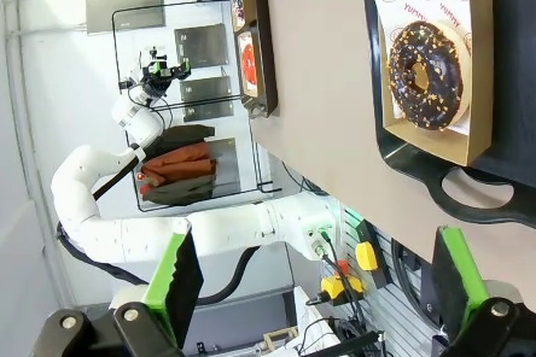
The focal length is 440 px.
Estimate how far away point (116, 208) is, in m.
4.21
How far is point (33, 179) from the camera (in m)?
3.64
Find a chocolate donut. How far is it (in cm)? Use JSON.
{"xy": [423, 48], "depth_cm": 34.6}
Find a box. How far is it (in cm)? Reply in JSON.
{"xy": [458, 147], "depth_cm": 33.1}
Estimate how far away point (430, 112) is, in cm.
35.3
